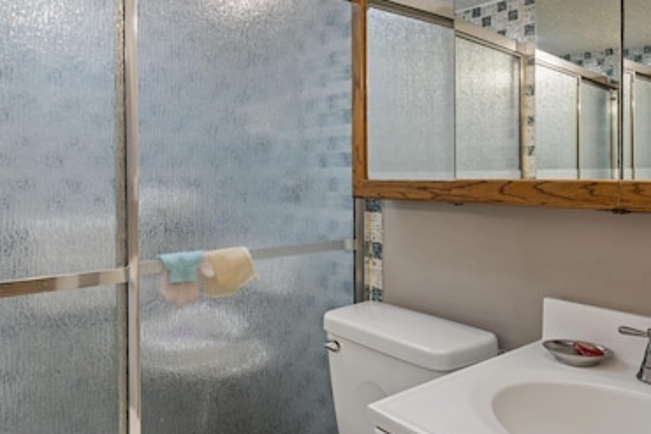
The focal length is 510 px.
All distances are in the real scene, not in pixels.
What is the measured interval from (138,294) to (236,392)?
46cm

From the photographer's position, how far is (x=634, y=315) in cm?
106

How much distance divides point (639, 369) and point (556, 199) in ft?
1.24

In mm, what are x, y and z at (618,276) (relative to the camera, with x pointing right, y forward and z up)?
(648, 1094, -131)

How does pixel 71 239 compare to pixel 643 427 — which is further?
pixel 71 239

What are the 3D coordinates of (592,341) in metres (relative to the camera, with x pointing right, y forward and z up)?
(0.60, 1.12, -0.28)

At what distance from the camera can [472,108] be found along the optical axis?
133cm

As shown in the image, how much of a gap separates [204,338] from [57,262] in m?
0.45

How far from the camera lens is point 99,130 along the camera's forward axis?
125cm

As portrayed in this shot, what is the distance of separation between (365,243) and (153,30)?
3.06 feet

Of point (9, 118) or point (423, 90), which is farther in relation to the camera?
point (423, 90)

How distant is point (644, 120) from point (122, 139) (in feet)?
3.83

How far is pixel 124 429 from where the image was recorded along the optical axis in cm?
136

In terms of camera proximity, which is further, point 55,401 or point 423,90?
point 423,90

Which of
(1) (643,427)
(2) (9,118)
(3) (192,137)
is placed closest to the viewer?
(1) (643,427)

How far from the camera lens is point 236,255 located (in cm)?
148

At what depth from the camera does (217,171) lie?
4.78 ft

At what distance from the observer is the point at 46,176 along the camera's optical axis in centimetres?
120

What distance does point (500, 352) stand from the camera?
1350 millimetres

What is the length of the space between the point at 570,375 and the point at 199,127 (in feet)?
3.56

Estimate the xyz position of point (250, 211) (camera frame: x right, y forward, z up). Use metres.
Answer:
(-0.21, 1.52, 0.02)

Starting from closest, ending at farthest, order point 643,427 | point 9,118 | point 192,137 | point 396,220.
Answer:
point 643,427 < point 9,118 < point 192,137 < point 396,220

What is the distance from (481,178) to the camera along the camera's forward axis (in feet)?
4.22
